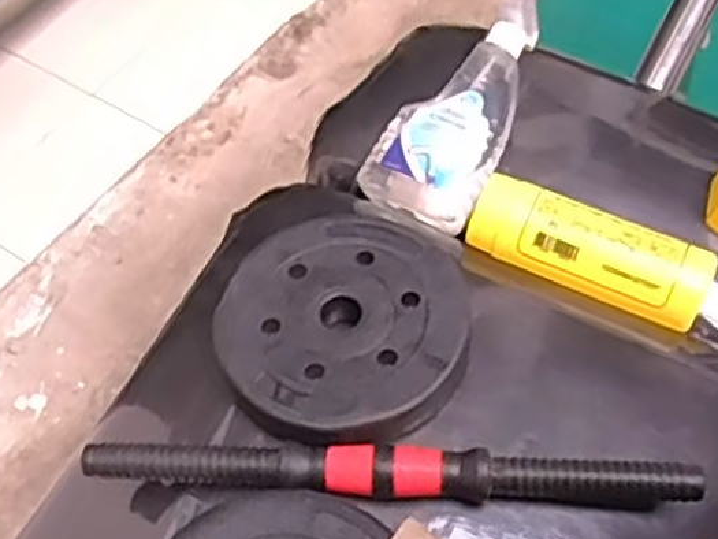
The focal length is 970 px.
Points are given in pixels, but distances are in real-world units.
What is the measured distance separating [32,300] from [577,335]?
0.936 metres

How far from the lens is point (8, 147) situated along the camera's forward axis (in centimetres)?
197.9

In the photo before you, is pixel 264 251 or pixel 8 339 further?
pixel 8 339

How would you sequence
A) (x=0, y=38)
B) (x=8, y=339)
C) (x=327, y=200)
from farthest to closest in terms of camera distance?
1. (x=0, y=38)
2. (x=8, y=339)
3. (x=327, y=200)

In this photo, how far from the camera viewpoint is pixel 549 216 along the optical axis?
2.346 feet

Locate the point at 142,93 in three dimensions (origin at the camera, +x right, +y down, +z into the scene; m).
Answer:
(-0.486, -0.395, 2.175)

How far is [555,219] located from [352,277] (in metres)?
0.159

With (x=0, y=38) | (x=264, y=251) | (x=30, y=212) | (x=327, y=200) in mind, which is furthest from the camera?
(x=0, y=38)

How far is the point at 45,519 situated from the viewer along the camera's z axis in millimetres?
1000

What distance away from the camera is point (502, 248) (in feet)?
2.424

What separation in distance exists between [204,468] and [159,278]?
2.740 ft

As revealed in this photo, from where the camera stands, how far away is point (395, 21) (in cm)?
170.1

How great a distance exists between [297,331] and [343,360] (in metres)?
0.039

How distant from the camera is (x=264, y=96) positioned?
163.2 cm

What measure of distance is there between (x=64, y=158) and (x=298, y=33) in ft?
1.890

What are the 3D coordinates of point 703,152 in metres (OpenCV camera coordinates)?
(0.317, -0.107, 0.889)

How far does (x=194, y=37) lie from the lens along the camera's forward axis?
221.4 cm

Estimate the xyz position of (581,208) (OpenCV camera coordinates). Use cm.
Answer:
(16.6, -4.5, 71.9)

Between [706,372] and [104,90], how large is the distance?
1.715 metres

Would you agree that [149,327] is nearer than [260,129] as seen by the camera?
Yes

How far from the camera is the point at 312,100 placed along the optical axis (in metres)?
1.625

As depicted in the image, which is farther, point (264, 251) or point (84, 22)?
point (84, 22)

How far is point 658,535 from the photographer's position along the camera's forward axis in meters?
0.614
